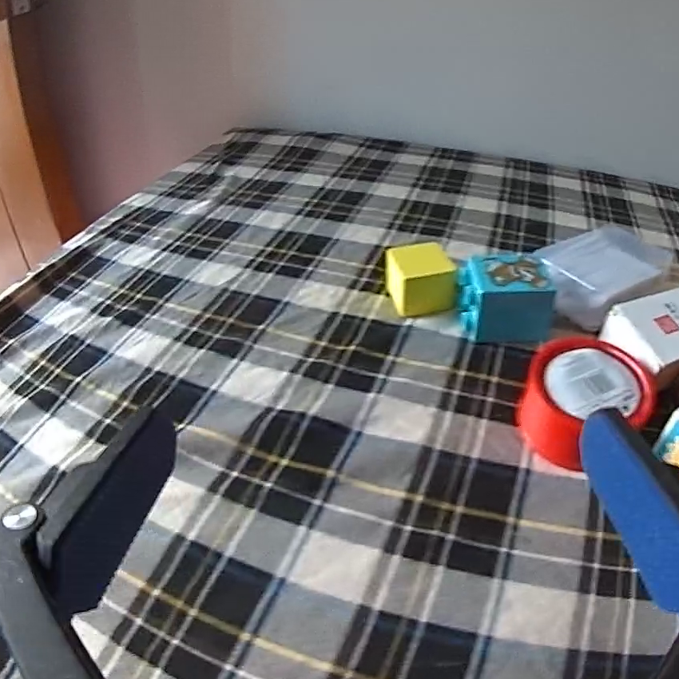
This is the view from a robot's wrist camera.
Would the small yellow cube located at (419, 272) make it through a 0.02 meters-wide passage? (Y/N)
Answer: N
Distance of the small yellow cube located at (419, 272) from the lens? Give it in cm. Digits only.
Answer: 24.2
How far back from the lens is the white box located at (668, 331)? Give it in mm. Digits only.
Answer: 196
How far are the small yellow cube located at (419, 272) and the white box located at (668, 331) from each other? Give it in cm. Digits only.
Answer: 12.5
